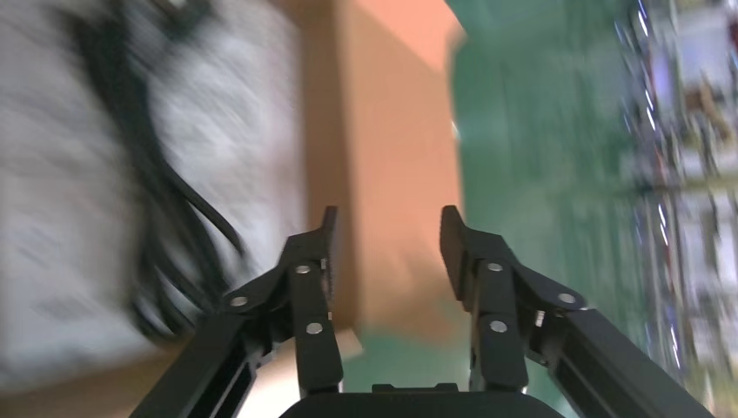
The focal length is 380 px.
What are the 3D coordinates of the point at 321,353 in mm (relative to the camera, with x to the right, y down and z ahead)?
(-11, 31, 84)

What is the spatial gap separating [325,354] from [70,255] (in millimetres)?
154

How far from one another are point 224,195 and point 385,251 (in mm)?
109

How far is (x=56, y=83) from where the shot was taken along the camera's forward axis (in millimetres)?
170

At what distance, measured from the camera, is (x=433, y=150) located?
32.0cm

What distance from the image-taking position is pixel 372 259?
0.249 metres

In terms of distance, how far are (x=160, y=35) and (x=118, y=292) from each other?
0.136m

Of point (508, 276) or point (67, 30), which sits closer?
point (508, 276)

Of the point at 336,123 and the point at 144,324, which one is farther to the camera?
the point at 336,123

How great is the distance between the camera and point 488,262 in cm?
11.5

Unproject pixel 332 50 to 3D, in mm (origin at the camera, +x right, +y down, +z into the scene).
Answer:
(-25, -105, 243)

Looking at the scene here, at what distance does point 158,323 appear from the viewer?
0.196m

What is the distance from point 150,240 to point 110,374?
6.3 cm

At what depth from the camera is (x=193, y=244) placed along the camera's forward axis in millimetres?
211

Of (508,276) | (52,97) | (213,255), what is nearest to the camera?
(508,276)

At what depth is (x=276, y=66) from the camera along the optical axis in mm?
259

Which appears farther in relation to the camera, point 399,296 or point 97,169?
point 399,296

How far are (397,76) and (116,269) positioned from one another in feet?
0.721

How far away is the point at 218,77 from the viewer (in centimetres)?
22.7

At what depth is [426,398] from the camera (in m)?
0.069

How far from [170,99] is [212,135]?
0.094 ft

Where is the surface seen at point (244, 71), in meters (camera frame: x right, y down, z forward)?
(-0.081, -0.090, 0.240)

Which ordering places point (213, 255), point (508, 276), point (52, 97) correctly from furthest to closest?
point (213, 255) > point (52, 97) > point (508, 276)
